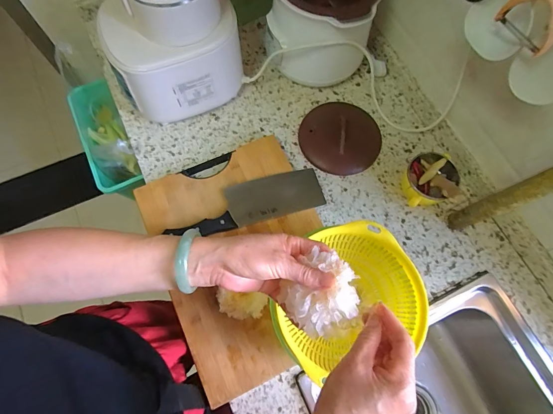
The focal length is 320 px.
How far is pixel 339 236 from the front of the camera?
1.659 feet

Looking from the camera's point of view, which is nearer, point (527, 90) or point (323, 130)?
point (527, 90)

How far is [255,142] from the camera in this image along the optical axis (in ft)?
2.129

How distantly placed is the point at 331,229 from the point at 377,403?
10.14 inches

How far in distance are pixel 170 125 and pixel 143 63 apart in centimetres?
16.2

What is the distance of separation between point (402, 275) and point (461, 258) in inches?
6.66

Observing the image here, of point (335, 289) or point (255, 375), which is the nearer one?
point (335, 289)

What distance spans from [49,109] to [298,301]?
2.233 meters

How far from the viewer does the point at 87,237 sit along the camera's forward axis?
32.3 centimetres

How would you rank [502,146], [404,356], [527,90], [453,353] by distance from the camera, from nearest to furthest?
[404,356]
[527,90]
[502,146]
[453,353]

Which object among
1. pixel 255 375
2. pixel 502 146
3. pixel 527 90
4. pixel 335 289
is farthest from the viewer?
pixel 502 146

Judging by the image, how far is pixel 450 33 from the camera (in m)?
0.557

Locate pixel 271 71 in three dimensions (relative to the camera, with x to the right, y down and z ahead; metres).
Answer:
(-0.012, -0.308, 0.721)

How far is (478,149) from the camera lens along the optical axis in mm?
599

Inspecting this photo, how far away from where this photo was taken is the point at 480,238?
0.606m

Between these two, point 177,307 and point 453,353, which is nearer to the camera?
point 177,307

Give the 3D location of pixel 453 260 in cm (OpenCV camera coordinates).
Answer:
(32.8, 10.0, 58.9)

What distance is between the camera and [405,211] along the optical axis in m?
0.617

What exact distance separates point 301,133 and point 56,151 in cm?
198.2

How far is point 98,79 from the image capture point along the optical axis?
0.744 meters

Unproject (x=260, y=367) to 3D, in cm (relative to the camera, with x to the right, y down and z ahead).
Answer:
(-2.5, 25.6, 50.5)

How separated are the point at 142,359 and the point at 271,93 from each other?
56.1 centimetres

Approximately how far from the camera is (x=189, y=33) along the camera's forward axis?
51.4 cm
